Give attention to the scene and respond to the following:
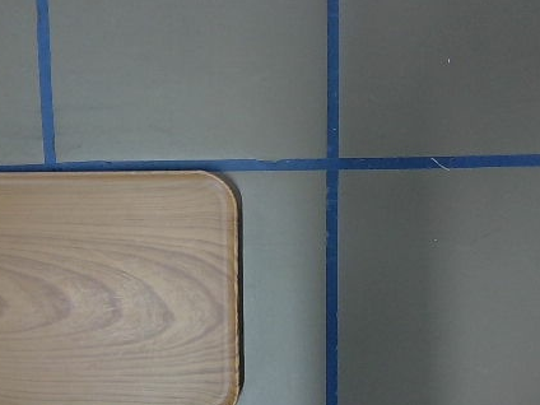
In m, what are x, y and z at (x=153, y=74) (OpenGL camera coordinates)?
(-0.099, 0.109, -0.503)

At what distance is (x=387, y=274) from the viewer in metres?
0.514

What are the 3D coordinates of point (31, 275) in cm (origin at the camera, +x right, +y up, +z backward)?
(-21.1, -6.5, -51.5)

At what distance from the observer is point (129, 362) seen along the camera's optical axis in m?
0.520

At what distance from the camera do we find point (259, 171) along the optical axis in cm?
50.9

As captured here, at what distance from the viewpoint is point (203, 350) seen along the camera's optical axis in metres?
0.518

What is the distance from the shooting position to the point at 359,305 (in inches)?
20.31

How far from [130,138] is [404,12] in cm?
25.3

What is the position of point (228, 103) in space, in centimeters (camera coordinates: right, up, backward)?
(-3.5, 8.4, -50.5)

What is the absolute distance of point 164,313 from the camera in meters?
0.516

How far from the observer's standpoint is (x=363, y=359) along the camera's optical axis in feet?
1.704

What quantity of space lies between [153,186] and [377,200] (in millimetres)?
193

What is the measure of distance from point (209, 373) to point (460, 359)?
22.1cm

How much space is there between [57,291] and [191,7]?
272 millimetres

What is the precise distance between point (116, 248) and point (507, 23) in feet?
1.247

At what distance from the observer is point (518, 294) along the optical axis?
0.514m

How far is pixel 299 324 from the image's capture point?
0.517 m

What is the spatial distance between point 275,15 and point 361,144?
0.129 meters
